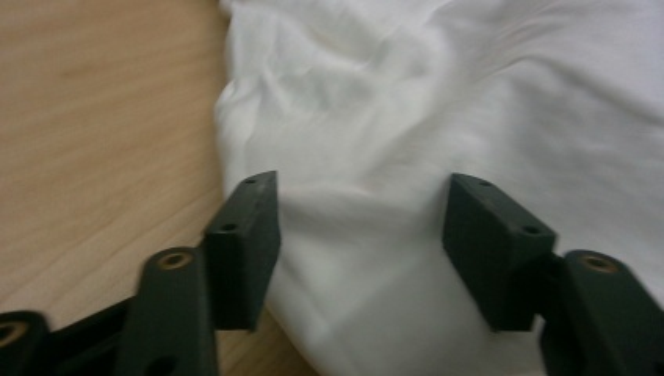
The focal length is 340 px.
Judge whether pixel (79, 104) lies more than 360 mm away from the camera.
no
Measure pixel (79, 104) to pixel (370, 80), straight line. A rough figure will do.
154 mm
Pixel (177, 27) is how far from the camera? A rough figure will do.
212 mm
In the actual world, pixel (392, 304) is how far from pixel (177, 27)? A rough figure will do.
208 mm
